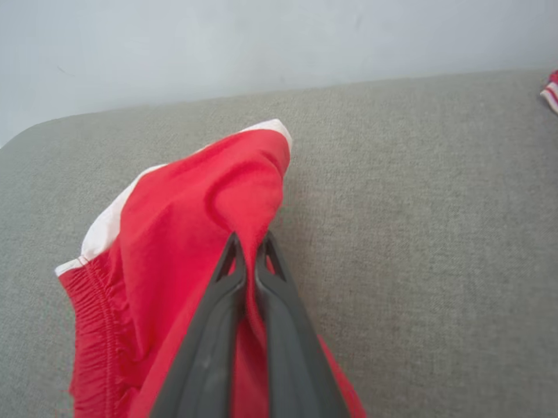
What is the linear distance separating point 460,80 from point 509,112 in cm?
5.1

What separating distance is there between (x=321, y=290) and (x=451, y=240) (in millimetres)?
75

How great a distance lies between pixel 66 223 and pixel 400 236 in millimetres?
235

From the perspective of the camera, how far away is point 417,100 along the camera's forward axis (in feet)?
0.769

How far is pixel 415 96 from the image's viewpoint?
0.239 metres

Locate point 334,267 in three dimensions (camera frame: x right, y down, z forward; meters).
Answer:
(0.030, 0.032, 0.158)

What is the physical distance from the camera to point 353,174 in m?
0.194

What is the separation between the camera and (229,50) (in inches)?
15.63

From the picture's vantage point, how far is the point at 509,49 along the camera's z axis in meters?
0.334

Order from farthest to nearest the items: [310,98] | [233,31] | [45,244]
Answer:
[233,31], [310,98], [45,244]

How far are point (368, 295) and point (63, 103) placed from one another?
674 mm

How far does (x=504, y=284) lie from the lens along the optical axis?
0.142 meters

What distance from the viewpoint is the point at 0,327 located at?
0.169m

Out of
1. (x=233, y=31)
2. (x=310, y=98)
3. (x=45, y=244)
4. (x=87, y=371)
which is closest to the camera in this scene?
(x=87, y=371)

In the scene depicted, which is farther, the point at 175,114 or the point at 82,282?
the point at 175,114

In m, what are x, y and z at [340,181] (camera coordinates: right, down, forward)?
(0.040, -0.018, 0.192)

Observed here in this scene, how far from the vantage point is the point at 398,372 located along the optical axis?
0.420 ft

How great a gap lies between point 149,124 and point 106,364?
214mm

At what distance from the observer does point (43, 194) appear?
0.232 m

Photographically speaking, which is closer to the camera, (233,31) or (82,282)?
(82,282)

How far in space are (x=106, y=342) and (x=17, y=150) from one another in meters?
0.280

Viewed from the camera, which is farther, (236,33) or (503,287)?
(236,33)

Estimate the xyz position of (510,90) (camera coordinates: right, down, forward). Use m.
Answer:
(0.178, -0.092, 0.225)
